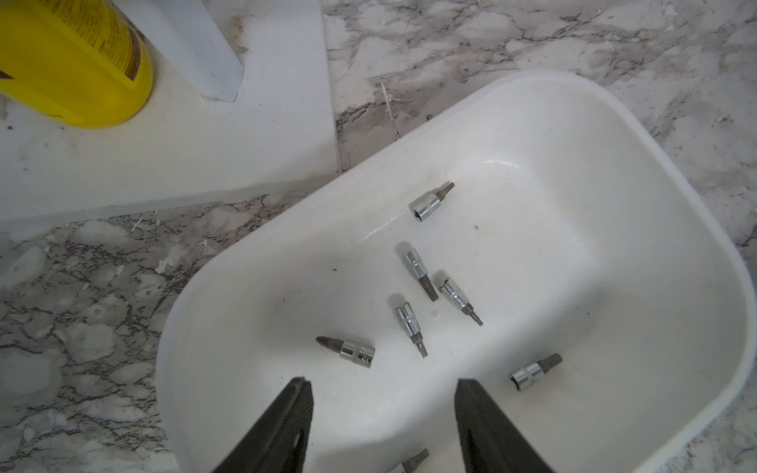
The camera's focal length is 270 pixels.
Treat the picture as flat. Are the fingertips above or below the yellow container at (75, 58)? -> below
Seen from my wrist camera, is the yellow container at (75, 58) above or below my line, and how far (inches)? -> 4.1 up
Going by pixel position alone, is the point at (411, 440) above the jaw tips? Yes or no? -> no
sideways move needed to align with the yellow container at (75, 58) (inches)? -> 6.1 to the left
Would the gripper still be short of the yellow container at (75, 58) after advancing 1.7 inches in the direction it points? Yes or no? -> yes
